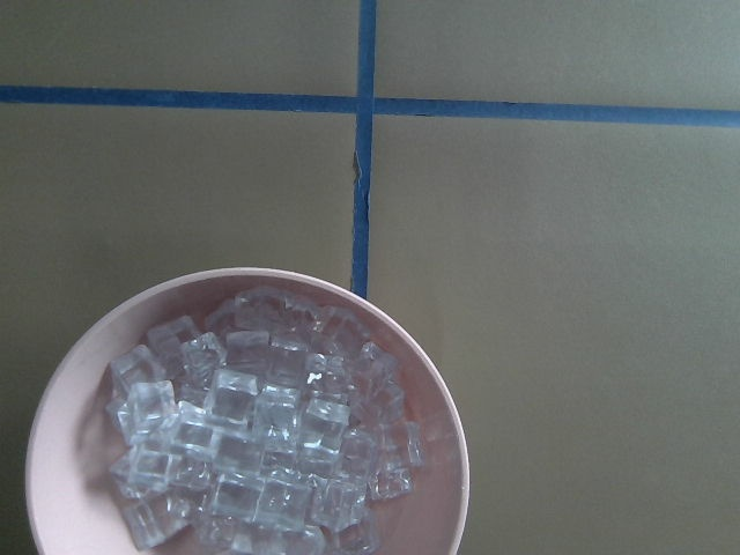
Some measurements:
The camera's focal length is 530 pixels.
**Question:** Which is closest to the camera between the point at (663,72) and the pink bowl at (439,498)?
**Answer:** the pink bowl at (439,498)

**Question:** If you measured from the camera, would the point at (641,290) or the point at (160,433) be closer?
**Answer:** the point at (160,433)

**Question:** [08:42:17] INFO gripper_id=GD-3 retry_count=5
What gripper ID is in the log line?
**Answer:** GD-3

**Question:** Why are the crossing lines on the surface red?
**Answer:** The crossing lines are blue, not red.

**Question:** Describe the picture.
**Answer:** A pink bowl filled with clear, ice-like cubes sits on a grayish-tan surface marked with crossing blue lines of tape.

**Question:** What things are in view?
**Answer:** Bowl, clear cubes, blue tape strips

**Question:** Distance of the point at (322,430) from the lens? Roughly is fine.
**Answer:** approximately 276 millimeters

